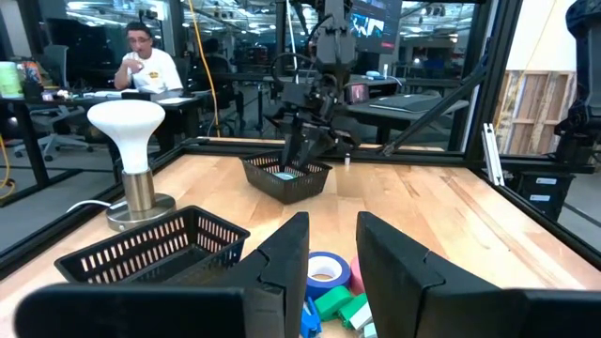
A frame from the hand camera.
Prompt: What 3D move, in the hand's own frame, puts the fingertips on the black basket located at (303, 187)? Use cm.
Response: Left 1.1 cm, down 15.6 cm, forward 41.0 cm

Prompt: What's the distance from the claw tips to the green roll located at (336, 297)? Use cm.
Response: 22.0 cm

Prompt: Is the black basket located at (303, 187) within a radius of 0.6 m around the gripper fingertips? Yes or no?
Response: Yes

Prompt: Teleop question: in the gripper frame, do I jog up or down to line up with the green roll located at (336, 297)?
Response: Down

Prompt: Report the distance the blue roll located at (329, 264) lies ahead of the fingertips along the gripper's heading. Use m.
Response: 0.200 m

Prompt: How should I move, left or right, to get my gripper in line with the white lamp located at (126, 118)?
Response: Left

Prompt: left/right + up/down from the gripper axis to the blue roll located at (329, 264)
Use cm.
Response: Right 1.9 cm, down 16.6 cm

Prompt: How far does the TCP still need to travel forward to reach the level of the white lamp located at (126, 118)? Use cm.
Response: 30.0 cm

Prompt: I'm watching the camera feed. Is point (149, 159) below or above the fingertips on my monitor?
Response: Above

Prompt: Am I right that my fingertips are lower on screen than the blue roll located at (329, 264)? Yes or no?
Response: No

